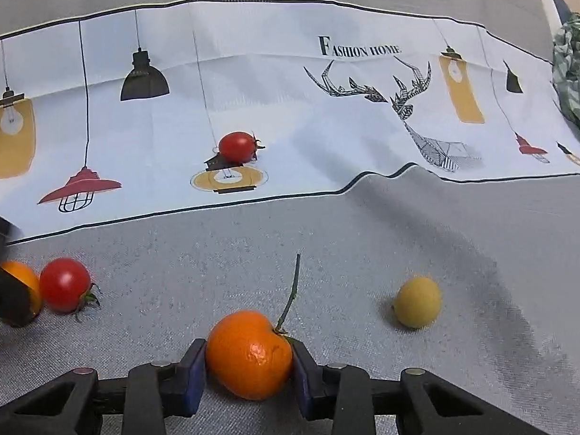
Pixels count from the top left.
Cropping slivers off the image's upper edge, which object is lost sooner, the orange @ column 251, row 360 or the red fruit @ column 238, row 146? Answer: the red fruit
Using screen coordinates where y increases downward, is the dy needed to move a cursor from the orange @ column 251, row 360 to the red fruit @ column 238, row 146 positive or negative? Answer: negative
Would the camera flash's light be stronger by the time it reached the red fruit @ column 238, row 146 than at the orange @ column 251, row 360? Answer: no
